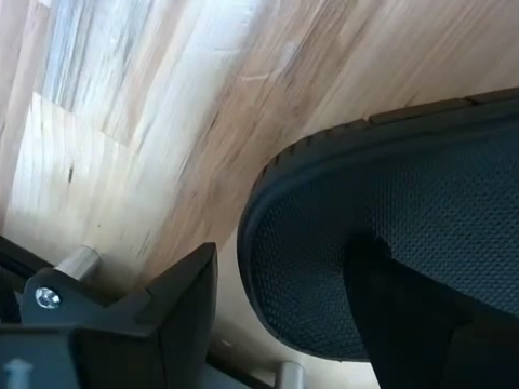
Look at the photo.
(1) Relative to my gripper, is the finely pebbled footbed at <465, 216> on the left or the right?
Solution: right
